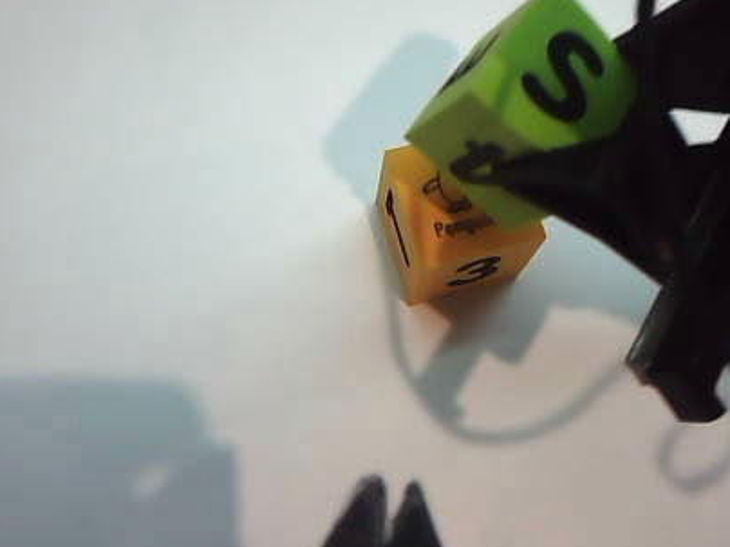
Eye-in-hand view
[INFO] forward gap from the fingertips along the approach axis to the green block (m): 0.17
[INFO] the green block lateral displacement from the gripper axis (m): 0.03 to the right
